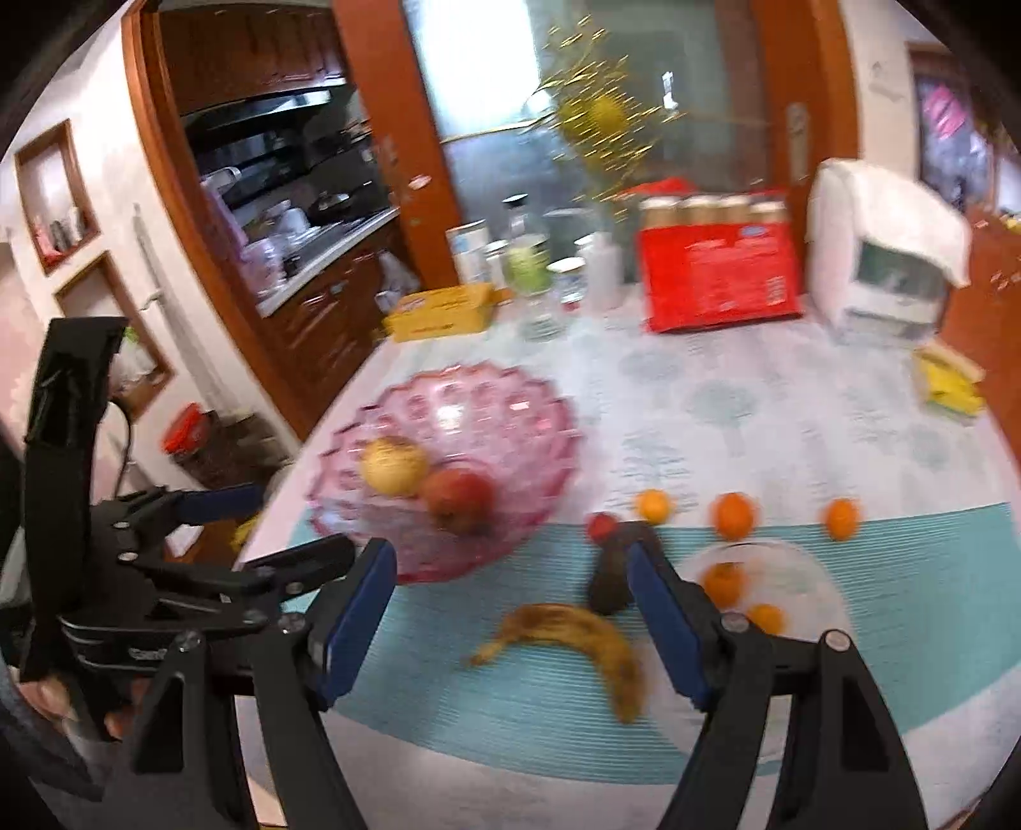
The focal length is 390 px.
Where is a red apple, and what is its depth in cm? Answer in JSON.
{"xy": [459, 497], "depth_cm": 33.9}
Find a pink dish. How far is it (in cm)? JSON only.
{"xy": [498, 422], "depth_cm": 44.5}
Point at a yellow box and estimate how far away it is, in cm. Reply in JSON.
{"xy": [462, 309], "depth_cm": 62.5}
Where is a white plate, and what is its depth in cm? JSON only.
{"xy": [785, 574], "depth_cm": 27.4}
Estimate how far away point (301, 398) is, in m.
1.277
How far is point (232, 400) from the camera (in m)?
1.251
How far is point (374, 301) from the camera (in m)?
1.734
